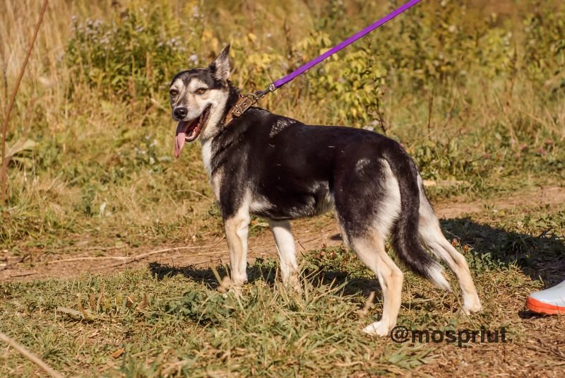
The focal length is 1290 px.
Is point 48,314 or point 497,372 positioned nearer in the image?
point 497,372

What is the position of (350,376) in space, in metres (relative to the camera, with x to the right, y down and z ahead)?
(0.30, 0.82, 5.63)

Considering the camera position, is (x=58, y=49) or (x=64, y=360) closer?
(x=64, y=360)

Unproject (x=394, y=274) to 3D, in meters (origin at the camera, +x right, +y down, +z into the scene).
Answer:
(0.55, 0.42, 6.36)

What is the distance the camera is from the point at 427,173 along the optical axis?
1241 centimetres

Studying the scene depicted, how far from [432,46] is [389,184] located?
33.9 feet

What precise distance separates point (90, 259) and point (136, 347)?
4.01 m

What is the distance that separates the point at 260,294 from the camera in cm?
664

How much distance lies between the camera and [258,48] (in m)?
14.4

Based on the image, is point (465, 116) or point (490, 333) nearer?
point (490, 333)

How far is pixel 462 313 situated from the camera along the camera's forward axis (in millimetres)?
6727

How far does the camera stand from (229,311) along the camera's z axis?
6.68 m

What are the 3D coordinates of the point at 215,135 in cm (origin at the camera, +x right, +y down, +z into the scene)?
(-42, -33, 796)

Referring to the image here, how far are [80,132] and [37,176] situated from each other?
148 centimetres

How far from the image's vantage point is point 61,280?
884cm

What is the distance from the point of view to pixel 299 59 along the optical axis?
47.3 ft

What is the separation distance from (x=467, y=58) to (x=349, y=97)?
3.92 metres

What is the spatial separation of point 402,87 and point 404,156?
10563 mm

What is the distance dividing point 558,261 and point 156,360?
3.68m

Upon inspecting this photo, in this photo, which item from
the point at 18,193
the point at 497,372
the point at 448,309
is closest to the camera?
the point at 497,372

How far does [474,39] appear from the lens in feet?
55.1

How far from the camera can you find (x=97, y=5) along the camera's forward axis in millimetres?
16375

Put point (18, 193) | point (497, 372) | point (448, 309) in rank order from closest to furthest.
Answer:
1. point (497, 372)
2. point (448, 309)
3. point (18, 193)
